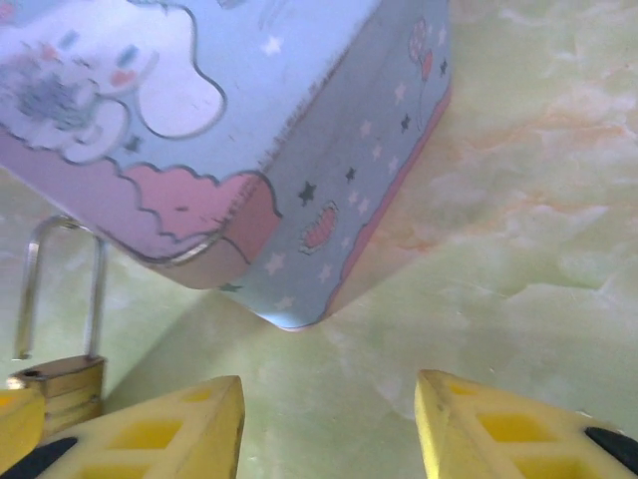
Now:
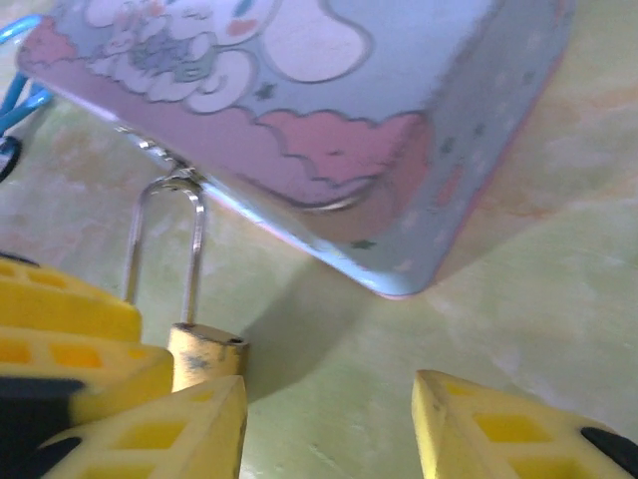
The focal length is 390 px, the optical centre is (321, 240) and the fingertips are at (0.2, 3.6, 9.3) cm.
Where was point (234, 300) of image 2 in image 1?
[145, 334]
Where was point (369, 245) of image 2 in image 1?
[235, 289]
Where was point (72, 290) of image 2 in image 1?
out of view
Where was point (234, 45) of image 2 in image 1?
[113, 96]
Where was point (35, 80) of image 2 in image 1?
out of view
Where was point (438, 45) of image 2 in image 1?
[279, 108]
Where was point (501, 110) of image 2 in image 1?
[377, 154]
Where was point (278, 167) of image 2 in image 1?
[133, 220]
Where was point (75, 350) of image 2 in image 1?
out of view
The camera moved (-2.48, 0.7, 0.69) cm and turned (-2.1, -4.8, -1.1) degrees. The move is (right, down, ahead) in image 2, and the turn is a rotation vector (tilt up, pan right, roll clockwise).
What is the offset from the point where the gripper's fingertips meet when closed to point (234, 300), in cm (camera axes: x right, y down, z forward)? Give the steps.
Match in image 1: (145, 334)
Lens distortion: small
With the camera's turn undone = (145, 334) rotated by (2.1, 4.8, 1.1) degrees = (183, 313)
Disparity in x = 183 - 234 = -51 px
Pixels from centre = 183 - 321 = -138 px
Depth = (focal length · move right - pixels from centre · move ahead) / disparity = (390 · (-2.48) - (-138) · 0.69) / (-51) = (-967.2 - (-95.22)) / (-51) = -871.98 / (-51) = 17.1 cm
Right of the camera = (x - centre x) · depth / focal length = (234 - 321) · 17.1 / 390 = -3.8 cm
Down from the camera = (y - centre y) · depth / focal length = (300 - 240) · 17.1 / 390 = 2.6 cm
Offset = (right, down, depth) - fingertips = (-3.8, 2.6, 17.1) - (0.2, 3.6, 9.3) = (-4.0, -1.0, 7.8) cm
Between the fingers? no
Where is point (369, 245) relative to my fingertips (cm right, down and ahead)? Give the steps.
Match in image 1: (235, 289)
Lens distortion: small
With the camera's turn undone = (235, 289) rotated by (2.1, 4.8, 1.1) degrees = (268, 273)
Disparity in x = 268 - 369 = -101 px
Pixels from centre = 268 - 321 = -53 px
Depth = (focal length · move right - pixels from centre · move ahead) / disparity = (390 · (-2.48) - (-53) · 0.69) / (-101) = (-967.2 - (-36.57)) / (-101) = -930.63 / (-101) = 9.2 cm
Right of the camera = (x - centre x) · depth / focal length = (369 - 321) · 9.2 / 390 = 1.1 cm
Down from the camera = (y - centre y) · depth / focal length = (245 - 240) · 9.2 / 390 = 0.1 cm
Offset = (right, down, depth) - fingertips = (1.1, 0.1, 9.2) - (0.2, 3.6, 9.3) = (0.9, -3.5, -0.1) cm
Between the fingers? no
